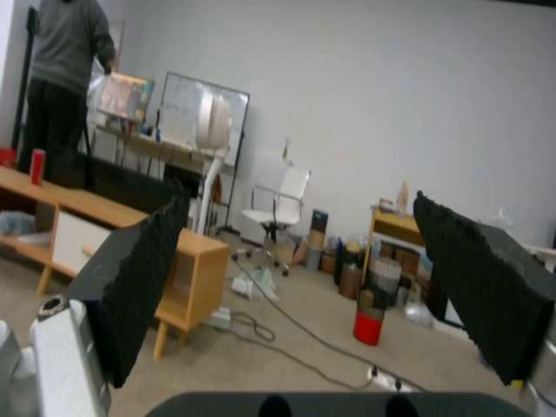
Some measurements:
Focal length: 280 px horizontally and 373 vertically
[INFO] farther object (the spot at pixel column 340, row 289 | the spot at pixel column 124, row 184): The spot at pixel column 340, row 289.
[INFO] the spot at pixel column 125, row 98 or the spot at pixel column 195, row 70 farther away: The spot at pixel column 195, row 70.
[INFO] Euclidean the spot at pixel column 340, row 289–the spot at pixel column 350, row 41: 2.77m.
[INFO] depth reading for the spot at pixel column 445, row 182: 3.74m.
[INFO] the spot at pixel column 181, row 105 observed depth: 4.29m.
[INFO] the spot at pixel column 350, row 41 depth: 4.10m.
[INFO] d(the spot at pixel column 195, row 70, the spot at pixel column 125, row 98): 1.99m.
